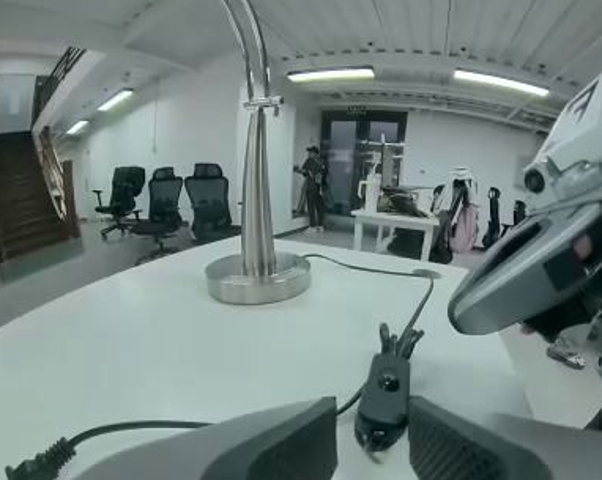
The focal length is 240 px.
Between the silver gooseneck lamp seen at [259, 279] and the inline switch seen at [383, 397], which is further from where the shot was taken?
silver gooseneck lamp
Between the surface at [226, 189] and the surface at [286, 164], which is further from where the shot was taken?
surface at [286, 164]
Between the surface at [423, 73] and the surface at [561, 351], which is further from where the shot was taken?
surface at [423, 73]
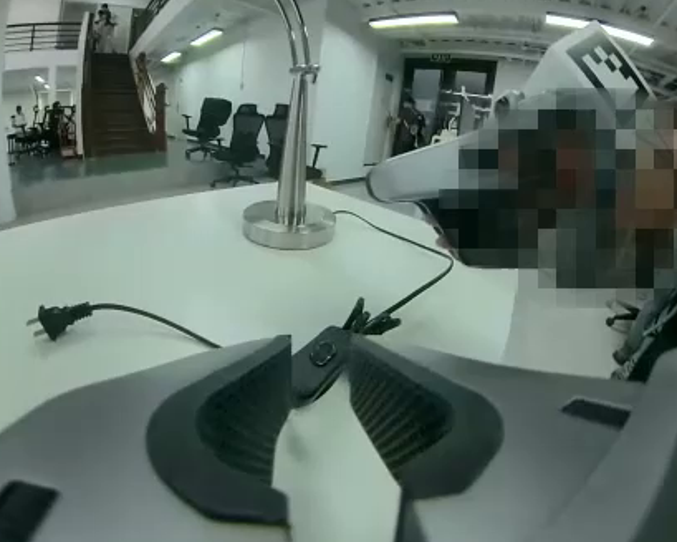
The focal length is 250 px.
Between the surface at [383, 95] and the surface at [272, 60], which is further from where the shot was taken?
surface at [383, 95]
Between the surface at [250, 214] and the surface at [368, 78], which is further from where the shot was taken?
surface at [368, 78]
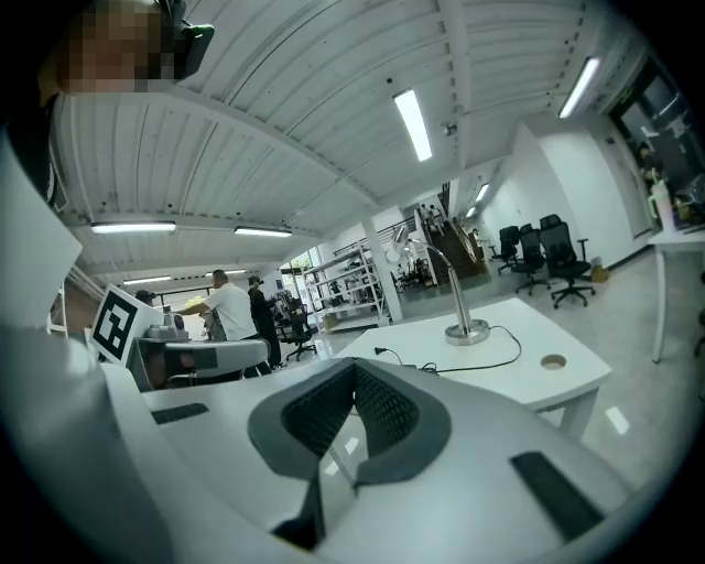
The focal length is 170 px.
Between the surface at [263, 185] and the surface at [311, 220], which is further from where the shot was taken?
surface at [311, 220]
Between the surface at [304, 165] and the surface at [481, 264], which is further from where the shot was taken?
surface at [481, 264]
